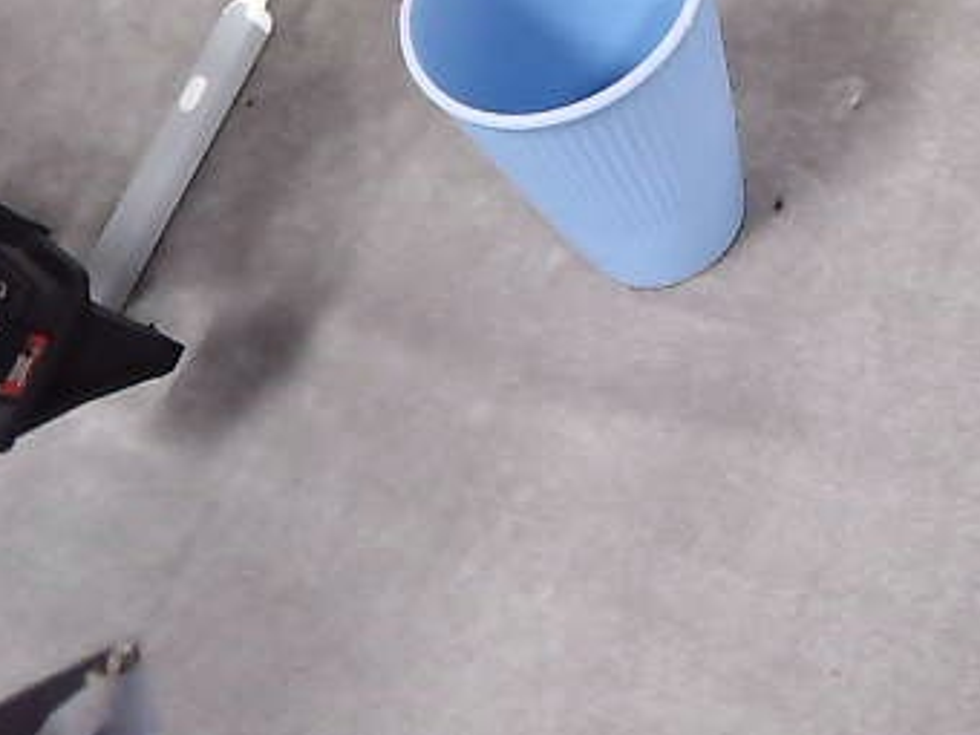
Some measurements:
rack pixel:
not in this picture
cup (x, y):
<589, 59>
